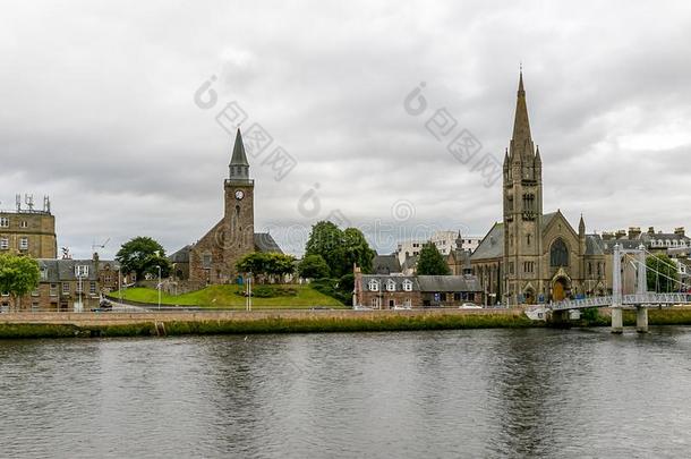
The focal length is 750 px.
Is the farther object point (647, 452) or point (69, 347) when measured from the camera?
point (69, 347)

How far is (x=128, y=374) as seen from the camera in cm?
5103

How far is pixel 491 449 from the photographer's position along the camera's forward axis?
3120 centimetres

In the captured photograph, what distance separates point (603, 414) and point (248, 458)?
1879 cm

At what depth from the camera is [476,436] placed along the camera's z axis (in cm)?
3341

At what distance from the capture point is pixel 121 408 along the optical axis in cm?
3984

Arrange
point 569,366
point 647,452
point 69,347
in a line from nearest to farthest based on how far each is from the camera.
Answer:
1. point 647,452
2. point 569,366
3. point 69,347

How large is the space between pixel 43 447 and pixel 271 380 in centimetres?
1839

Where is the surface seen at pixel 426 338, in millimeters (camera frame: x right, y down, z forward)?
(8485, 11392, 79062)

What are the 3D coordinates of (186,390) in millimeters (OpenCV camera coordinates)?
(-9496, 9598, 45031)

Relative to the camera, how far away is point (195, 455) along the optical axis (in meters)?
30.7

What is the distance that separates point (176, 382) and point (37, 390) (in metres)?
8.11

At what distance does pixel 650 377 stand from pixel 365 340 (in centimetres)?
3273

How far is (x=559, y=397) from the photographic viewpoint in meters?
42.8

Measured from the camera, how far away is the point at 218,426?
35531 millimetres

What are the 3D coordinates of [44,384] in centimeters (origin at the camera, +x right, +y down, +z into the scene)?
(-1851, 955, 4644)

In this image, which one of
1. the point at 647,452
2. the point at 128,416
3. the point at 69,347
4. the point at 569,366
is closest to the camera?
the point at 647,452

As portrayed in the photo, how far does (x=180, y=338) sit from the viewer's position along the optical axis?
78.4m

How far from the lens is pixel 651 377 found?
49.4 metres

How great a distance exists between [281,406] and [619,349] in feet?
128

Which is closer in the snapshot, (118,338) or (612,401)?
(612,401)

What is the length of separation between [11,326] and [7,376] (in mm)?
29812
